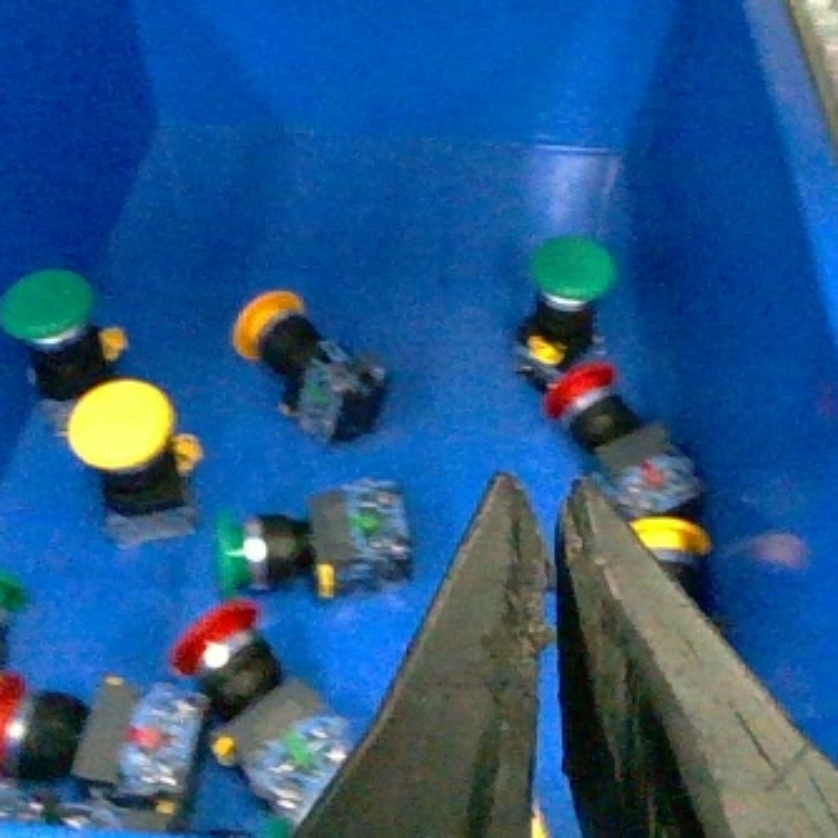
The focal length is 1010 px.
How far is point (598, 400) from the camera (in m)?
0.452
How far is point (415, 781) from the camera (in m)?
0.062
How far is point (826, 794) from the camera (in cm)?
6.1
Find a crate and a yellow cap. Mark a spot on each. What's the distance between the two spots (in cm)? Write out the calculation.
Crate: pixel (222, 81), depth ≈ 62.1 cm
Yellow cap: pixel (121, 427), depth ≈ 39.3 cm
Difference across the image ≈ 18.4 cm
Depth difference = 62.1 − 39.3 = 22.8 cm
Total distance = √(difference across the image² + depth difference²) = √(18.4² + 22.8²) = 29.3 cm
